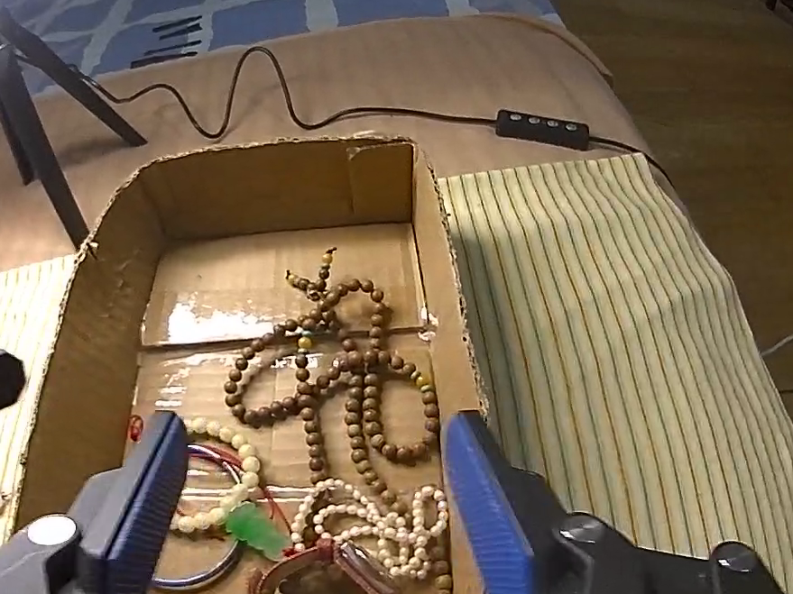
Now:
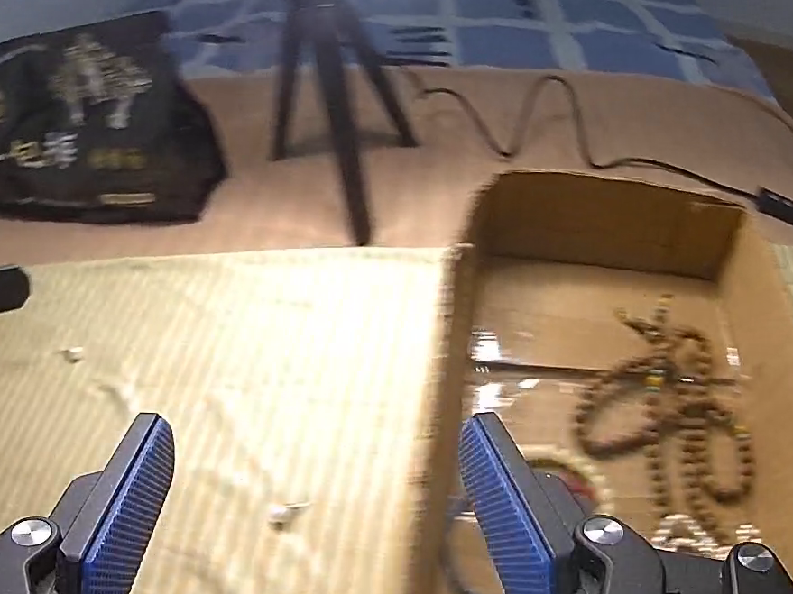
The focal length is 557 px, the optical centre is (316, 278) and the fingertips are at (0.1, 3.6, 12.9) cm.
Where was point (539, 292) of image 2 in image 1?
[212, 268]
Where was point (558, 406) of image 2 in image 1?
[219, 380]
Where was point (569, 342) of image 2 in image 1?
[238, 314]
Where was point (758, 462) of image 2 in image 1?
[440, 416]
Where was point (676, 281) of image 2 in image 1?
[363, 231]
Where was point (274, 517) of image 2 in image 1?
out of view
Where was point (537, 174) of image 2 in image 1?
[177, 159]
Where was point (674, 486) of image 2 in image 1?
[334, 449]
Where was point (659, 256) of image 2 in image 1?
[340, 209]
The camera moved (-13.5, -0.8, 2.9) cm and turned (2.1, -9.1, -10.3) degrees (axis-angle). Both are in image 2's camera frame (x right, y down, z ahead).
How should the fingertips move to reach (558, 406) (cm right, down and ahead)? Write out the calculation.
In image 1: (219, 380)
Lens distortion: too large to triangulate
Depth ≈ 25.1 cm
Right of the camera ≈ 12.0 cm
Down from the camera ≈ 6.4 cm
From the fingertips = (right, down, depth) - fingertips = (12.0, 6.4, 25.1) - (0.1, 3.6, 12.9) = (11.9, 2.8, 12.2) cm
Is that point where the fingertips would close? no
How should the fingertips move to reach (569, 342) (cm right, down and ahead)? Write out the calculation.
In image 1: (238, 314)
Lens distortion: too large to triangulate
Depth ≈ 27.1 cm
Right of the camera ≈ 13.4 cm
Down from the camera ≈ 3.4 cm
From the fingertips = (right, down, depth) - fingertips = (13.4, 3.4, 27.1) - (0.1, 3.6, 12.9) = (13.3, -0.2, 14.2) cm
Is that point where the fingertips would close? no
